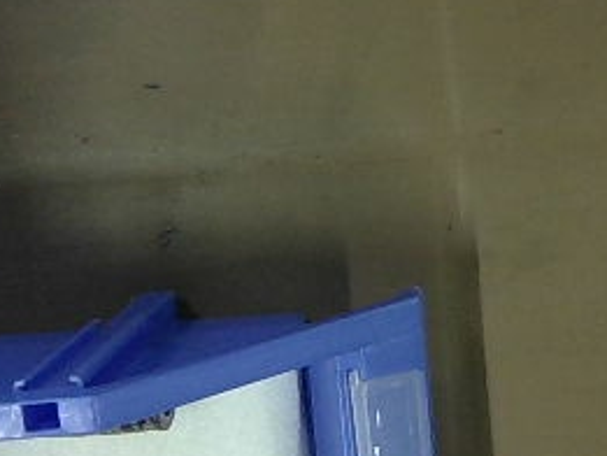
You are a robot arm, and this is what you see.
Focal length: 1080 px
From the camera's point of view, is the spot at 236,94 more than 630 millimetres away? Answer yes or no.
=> no
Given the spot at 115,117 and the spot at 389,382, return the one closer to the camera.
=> the spot at 389,382
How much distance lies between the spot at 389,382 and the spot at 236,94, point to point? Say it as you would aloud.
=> one hundred thirty-seven millimetres
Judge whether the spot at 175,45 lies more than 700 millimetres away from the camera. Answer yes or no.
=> no
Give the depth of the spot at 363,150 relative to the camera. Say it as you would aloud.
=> four hundred forty millimetres
